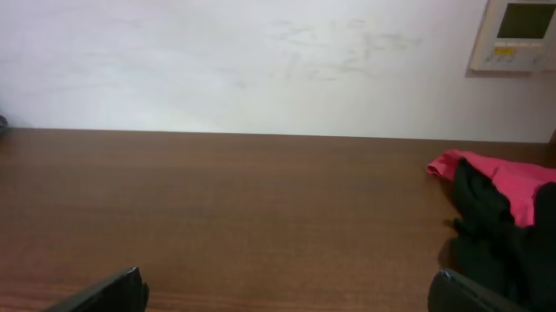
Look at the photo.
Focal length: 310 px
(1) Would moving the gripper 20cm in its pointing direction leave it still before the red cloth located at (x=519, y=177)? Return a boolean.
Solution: true
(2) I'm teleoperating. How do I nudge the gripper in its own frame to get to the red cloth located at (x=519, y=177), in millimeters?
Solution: right: 304mm, down: 104mm, forward: 293mm
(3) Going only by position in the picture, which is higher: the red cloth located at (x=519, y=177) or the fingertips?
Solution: the red cloth located at (x=519, y=177)
